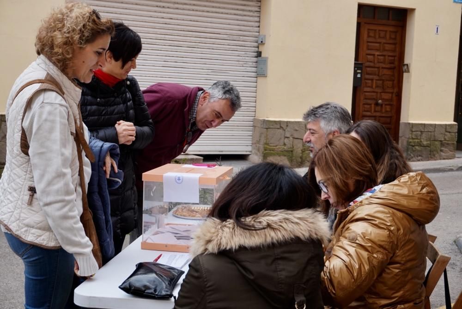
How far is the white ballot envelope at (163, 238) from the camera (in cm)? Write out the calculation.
Edge pixels: (147, 238), (177, 240)
True span ≈ 14.6 cm
Apparent span = √((177 - 147)² + (240 - 238)²) = 30 px
Focal length ≈ 500 px
Distance = focal length · true span / apparent span = 500 · 14.6 / 30 = 243.3 cm
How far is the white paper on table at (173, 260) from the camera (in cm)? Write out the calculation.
Edge pixels: (157, 260), (189, 261)
True span ≈ 13.9 cm
Apparent span = √((189 - 157)² + (261 - 260)²) = 32 px
Distance = focal length · true span / apparent span = 500 · 13.9 / 32 = 217.2 cm
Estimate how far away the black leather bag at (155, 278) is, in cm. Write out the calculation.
Edge pixels: (122, 282), (173, 296)
True span ≈ 18.6 cm
Apparent span = √((173 - 122)² + (296 - 282)²) = 53 px
Distance = focal length · true span / apparent span = 500 · 18.6 / 53 = 175.5 cm
